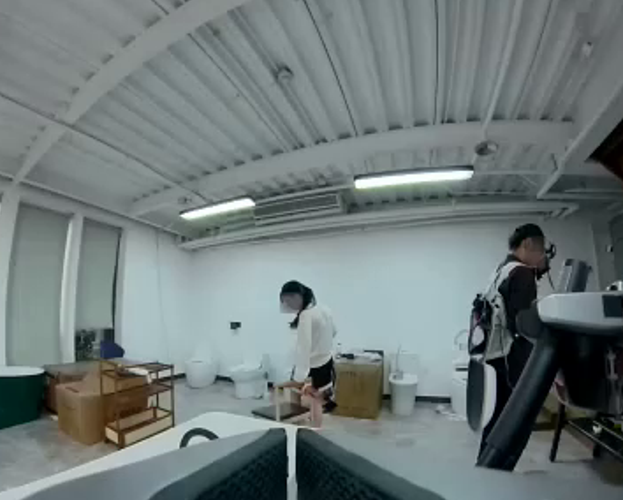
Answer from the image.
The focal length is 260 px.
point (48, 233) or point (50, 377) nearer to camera point (50, 377)
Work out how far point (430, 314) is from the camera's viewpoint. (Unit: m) 3.53 meters
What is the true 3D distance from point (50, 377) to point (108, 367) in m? 0.98 meters
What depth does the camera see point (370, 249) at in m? 4.06 meters
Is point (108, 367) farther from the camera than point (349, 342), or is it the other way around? point (349, 342)
